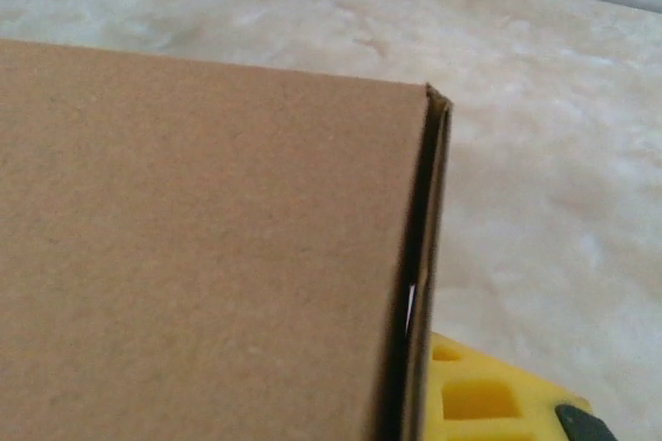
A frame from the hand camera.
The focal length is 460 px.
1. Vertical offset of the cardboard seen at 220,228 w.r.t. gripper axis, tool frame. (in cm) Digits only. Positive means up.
3.3
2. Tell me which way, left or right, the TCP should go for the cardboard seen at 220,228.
left
